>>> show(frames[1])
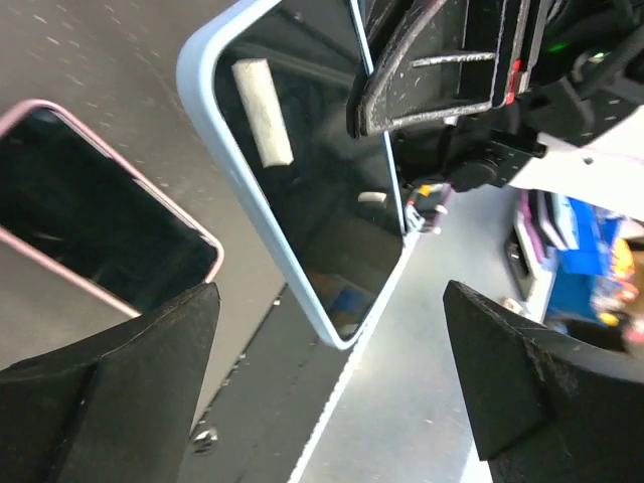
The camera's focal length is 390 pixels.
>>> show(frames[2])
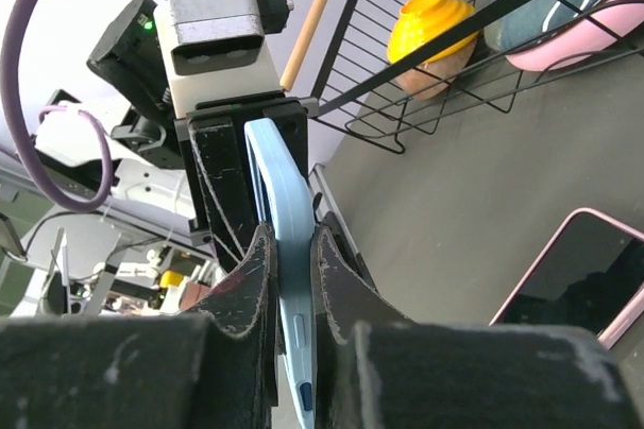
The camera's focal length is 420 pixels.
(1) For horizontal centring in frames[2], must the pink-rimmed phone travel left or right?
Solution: left
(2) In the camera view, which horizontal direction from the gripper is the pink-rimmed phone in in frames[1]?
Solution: left
